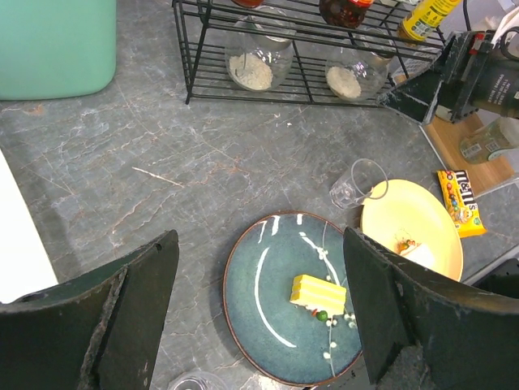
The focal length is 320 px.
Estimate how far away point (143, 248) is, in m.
0.12
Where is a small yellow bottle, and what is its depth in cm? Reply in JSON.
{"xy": [430, 12], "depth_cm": 43.4}
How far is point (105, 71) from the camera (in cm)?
40.4
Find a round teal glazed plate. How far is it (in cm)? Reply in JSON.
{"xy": [293, 347], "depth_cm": 38.7}
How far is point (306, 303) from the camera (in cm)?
39.3
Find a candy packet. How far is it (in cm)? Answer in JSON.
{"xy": [462, 207], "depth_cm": 57.7}
